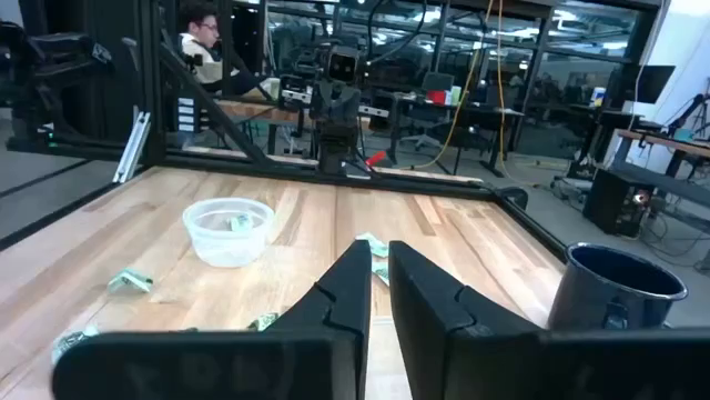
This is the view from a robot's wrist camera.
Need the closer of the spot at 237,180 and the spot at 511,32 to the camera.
the spot at 237,180
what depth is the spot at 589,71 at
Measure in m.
4.16 m
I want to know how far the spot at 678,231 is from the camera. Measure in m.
3.22 m
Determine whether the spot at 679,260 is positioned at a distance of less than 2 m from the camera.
no
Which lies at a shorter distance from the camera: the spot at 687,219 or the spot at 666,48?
the spot at 687,219
